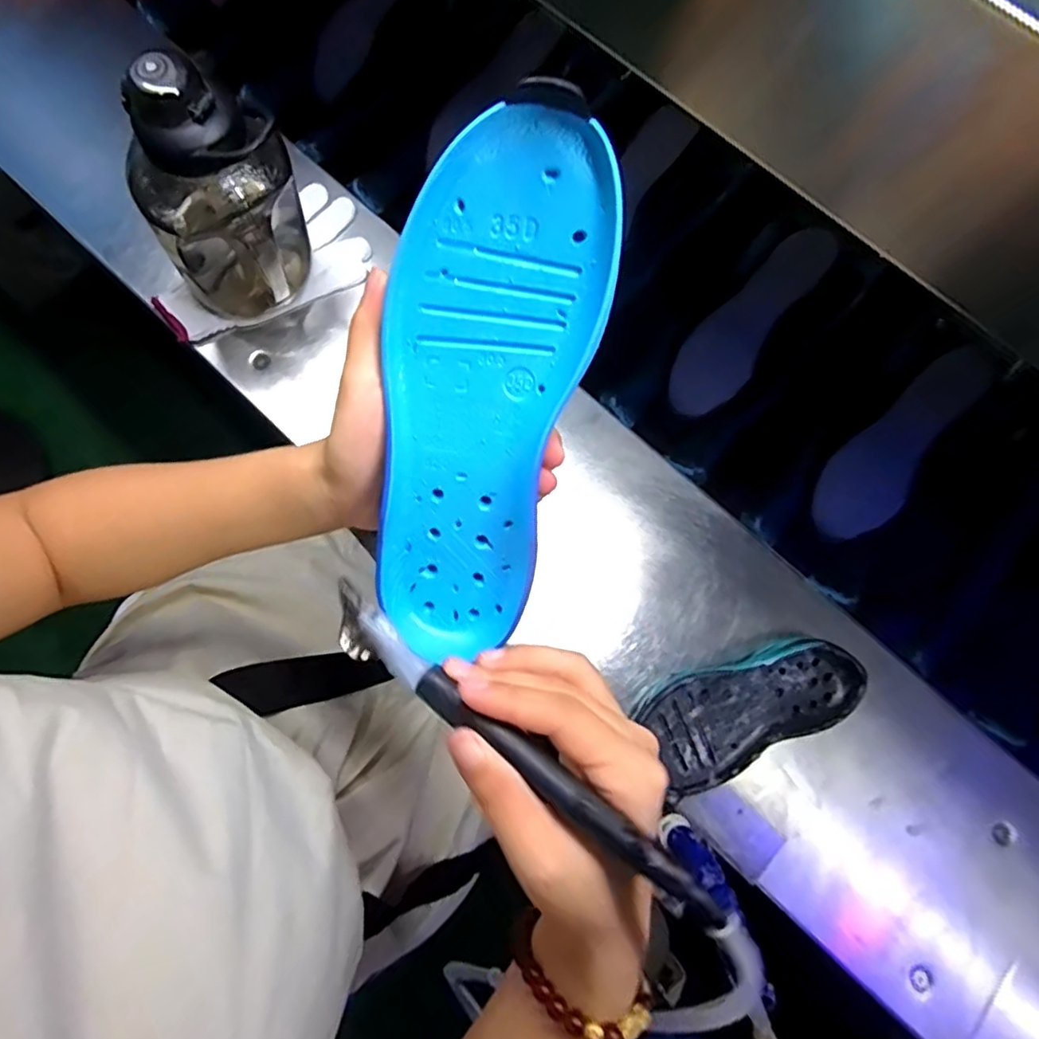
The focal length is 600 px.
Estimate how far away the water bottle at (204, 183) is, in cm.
50.4
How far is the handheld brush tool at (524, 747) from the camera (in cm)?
22.6
